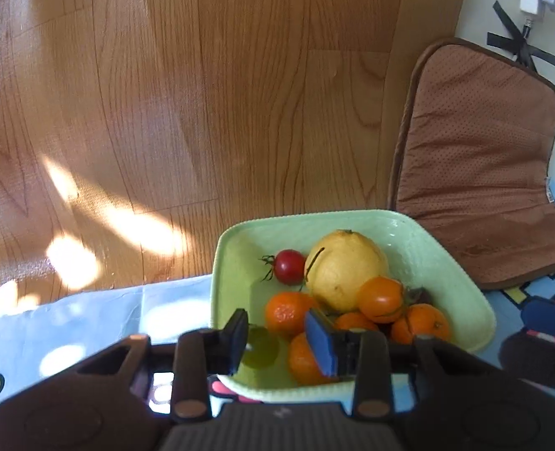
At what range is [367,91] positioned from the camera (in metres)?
0.28

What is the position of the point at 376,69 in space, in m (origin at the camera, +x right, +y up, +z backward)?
(0.095, 0.153, -0.263)

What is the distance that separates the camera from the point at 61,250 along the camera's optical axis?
0.28m

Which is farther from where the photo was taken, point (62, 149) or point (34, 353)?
point (62, 149)

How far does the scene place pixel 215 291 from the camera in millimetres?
190

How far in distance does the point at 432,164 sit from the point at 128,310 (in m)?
0.35

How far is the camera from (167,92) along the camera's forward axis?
9.02 inches

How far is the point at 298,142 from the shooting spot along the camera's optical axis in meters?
0.29

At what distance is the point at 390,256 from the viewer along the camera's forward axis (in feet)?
0.88

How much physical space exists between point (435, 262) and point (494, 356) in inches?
3.56

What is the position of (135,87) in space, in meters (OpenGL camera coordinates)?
(-0.116, 0.116, -0.219)

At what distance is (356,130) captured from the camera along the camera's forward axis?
30.2 cm

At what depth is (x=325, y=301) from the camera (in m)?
0.21

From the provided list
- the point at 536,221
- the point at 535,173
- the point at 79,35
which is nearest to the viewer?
the point at 79,35

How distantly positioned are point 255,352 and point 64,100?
25.5 centimetres

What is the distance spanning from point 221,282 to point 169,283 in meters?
0.09

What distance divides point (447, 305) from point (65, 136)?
343 mm

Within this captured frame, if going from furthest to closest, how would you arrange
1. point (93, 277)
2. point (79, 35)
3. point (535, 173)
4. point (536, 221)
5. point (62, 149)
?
1. point (535, 173)
2. point (536, 221)
3. point (93, 277)
4. point (62, 149)
5. point (79, 35)

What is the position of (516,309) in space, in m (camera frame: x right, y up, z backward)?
(0.217, -0.073, -0.211)

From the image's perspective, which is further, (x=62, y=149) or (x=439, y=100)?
(x=439, y=100)

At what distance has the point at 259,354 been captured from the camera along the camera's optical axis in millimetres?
175

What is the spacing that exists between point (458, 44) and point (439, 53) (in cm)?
3.2

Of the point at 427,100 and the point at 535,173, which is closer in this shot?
the point at 427,100
